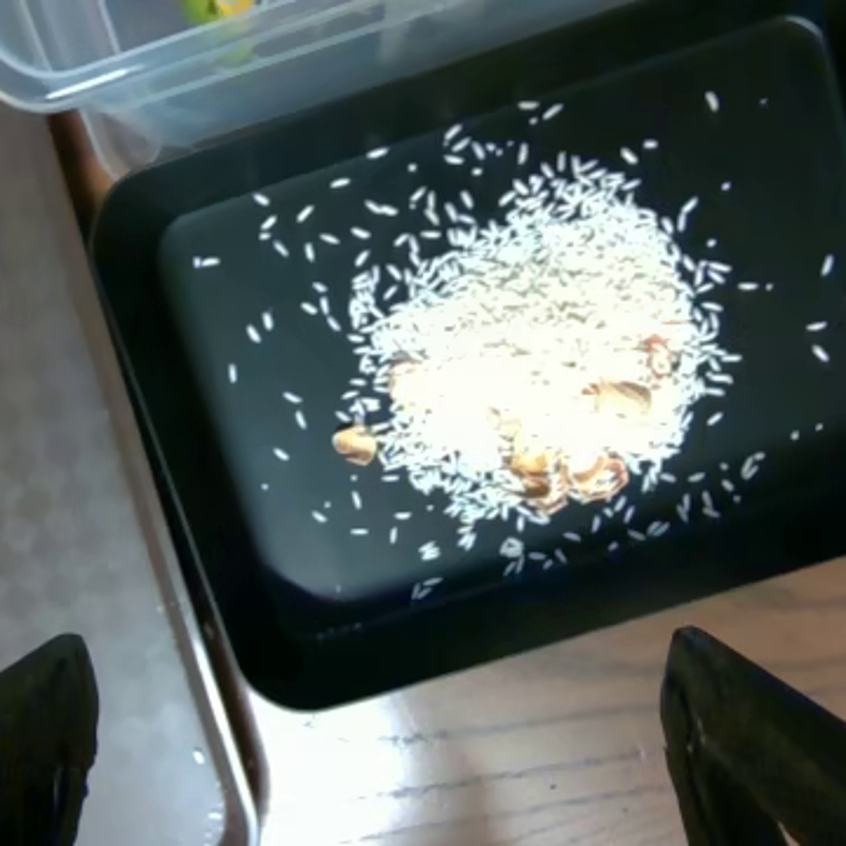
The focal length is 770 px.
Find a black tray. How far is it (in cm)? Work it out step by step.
Pixel: (833, 139)
Opposite edges: (492, 53), (657, 609)
Size in the image = √((657 − 492)² + (609 − 53)²) = 580 px
Actual size ≈ 19.9 cm
Distance from the camera = focal length × actual size ÷ size in the image = 770 × 19.9 ÷ 580 = 26.4 cm
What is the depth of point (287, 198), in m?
0.28
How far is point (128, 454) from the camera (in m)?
0.29
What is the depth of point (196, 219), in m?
0.28
